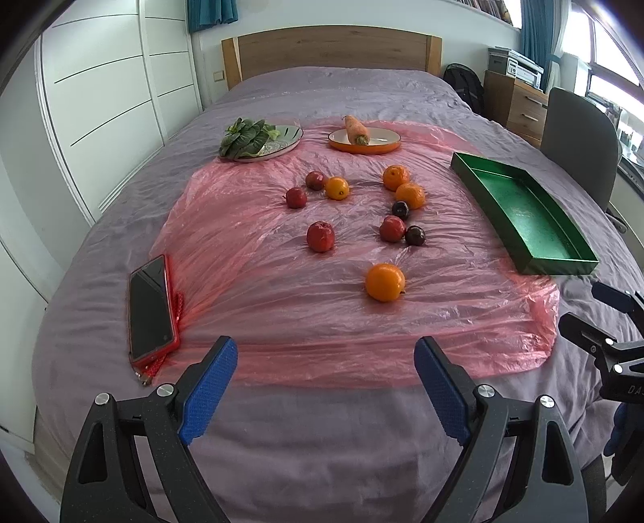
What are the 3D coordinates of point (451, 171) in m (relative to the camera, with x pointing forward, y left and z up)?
(0.421, -0.257, 0.202)

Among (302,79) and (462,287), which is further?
(302,79)

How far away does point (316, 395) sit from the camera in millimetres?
187

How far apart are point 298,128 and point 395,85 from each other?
940mm

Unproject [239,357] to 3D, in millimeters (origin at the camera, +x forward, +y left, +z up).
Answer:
(211, 78, -80)

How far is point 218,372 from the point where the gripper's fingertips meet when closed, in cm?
5.9

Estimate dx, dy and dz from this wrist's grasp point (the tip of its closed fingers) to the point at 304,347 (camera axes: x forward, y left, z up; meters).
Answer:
(0.084, 0.016, -0.033)

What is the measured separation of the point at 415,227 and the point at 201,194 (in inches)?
13.36

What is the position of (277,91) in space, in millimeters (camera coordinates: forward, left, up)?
(1062, 246, 977)

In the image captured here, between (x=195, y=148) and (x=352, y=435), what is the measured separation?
0.730 meters

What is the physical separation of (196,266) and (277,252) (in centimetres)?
10.8

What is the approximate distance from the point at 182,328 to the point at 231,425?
0.125m

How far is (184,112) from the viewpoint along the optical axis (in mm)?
1234

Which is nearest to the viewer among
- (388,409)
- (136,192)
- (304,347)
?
(388,409)

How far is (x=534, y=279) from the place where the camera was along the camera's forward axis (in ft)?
0.790

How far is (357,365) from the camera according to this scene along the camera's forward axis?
0.653 feet

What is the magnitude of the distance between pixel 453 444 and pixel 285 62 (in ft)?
6.424

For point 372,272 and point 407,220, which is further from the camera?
point 407,220

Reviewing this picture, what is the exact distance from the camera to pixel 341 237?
306 mm

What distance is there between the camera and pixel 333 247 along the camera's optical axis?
295 mm

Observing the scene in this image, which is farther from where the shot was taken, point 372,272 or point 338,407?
point 372,272

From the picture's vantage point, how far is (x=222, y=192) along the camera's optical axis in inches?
14.45

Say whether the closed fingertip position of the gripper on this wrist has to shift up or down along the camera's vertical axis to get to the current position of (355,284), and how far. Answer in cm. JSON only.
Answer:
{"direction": "up", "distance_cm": 2.1}

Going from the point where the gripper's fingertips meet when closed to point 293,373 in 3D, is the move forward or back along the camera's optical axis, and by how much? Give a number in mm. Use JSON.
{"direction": "forward", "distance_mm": 68}

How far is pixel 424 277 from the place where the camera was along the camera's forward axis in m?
0.257

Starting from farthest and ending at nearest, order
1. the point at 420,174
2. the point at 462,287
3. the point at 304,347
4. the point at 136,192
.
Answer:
the point at 136,192
the point at 420,174
the point at 462,287
the point at 304,347

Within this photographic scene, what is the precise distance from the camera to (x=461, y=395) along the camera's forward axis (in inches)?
2.65
